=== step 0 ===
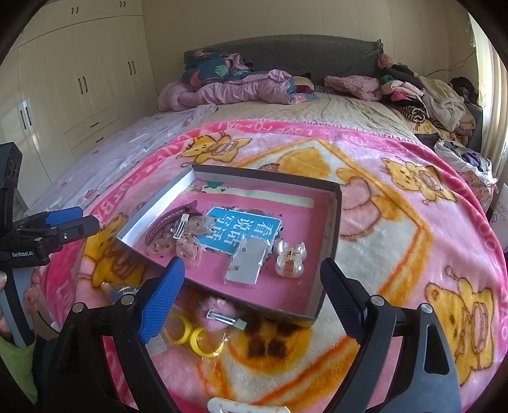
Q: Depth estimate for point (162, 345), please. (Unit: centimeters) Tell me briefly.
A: 16.7 cm from the camera.
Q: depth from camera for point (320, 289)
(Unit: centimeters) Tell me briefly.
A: It's roughly 19.6 cm from the lens.
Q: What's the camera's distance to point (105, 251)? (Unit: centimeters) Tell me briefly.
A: It's roughly 27.0 cm from the lens.
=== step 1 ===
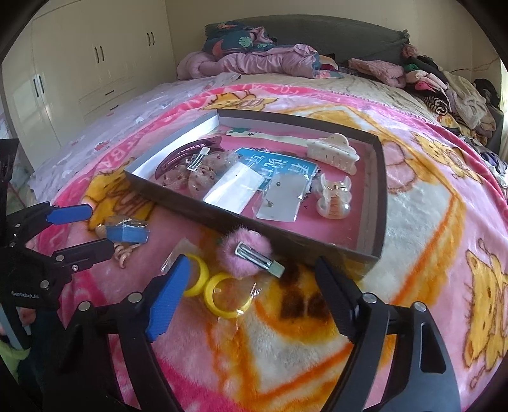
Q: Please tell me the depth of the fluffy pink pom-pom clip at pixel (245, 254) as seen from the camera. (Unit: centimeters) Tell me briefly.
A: That's 13.4 cm.
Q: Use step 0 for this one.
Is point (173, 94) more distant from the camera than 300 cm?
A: no
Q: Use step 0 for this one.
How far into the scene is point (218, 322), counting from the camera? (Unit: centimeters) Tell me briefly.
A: It's roughly 16.8 cm from the lens.
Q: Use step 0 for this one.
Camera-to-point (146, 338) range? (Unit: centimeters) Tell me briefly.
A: Approximately 5.8 cm.
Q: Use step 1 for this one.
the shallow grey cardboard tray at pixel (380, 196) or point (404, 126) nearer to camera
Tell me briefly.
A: The shallow grey cardboard tray at pixel (380, 196).
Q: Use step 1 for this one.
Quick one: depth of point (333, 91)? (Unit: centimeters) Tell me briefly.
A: The camera is 57.9 cm from point (333, 91).
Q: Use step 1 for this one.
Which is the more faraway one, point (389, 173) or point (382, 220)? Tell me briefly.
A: Point (389, 173) sits farther back.
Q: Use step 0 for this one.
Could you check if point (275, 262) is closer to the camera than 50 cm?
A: yes
